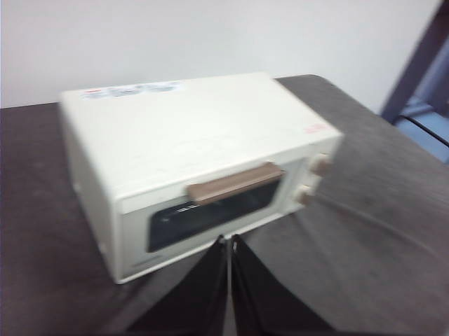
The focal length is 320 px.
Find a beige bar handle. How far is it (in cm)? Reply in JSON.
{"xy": [206, 192], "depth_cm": 35.6}
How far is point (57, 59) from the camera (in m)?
0.67
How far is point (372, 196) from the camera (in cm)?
73.2
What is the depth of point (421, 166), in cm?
87.4
